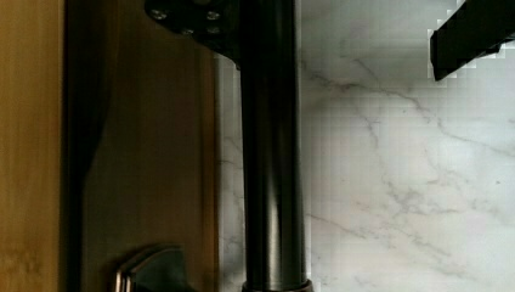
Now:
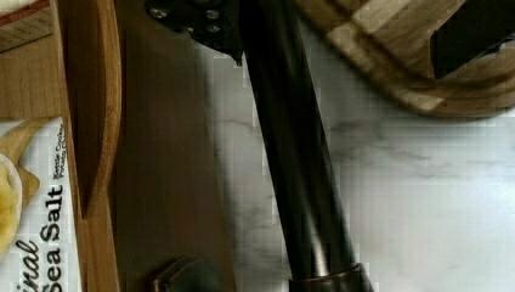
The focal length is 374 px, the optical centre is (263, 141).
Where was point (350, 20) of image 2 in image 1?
out of view
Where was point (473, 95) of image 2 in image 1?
out of view
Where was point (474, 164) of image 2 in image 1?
out of view
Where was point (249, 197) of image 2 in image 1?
[404, 179]
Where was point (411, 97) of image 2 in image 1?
out of view
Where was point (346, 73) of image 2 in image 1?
out of view
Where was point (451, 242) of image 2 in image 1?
out of view
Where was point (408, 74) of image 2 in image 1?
out of view
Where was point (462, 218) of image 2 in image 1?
out of view
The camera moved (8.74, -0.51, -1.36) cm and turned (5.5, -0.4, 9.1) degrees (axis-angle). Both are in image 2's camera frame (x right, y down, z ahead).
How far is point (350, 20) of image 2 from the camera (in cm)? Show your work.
Match in image 1: out of view, so can't triangulate
Estimated depth ≈ 19.4 cm
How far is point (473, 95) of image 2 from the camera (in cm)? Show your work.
Match in image 1: out of view, so can't triangulate
Estimated depth ≈ 17.6 cm
